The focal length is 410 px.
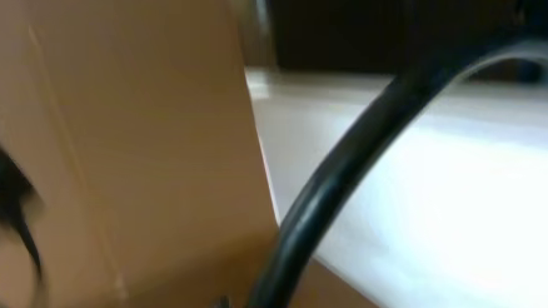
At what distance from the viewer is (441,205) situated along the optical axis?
1.763ft

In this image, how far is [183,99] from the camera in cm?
87.6

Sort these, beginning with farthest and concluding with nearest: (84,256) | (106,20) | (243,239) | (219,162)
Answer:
(243,239) > (219,162) > (84,256) > (106,20)

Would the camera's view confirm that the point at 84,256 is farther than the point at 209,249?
No

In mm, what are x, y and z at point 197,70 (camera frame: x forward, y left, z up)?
(880, 168, 180)

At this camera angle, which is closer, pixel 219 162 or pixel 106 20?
pixel 106 20

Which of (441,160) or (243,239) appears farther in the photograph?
(243,239)

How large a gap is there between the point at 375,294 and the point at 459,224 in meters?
0.283

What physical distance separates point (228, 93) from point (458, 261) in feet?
1.921

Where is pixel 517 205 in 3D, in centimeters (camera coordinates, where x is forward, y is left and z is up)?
(44.1, -25.5, -5.5)

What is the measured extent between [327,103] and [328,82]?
1.71 inches

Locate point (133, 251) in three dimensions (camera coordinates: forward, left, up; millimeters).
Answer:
(880, 315, -217)

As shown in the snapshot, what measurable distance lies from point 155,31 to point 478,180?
65.3 centimetres

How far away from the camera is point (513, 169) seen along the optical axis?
432mm

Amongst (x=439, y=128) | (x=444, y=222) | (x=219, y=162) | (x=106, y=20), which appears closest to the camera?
(x=439, y=128)

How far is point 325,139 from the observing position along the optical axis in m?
0.735

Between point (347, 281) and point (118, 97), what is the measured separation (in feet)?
1.923

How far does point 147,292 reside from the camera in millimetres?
866

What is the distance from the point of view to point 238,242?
1000 millimetres

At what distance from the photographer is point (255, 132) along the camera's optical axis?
0.976m

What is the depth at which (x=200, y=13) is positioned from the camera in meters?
0.863

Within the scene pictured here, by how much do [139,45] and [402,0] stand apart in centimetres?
67.2

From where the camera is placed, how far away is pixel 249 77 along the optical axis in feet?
3.146
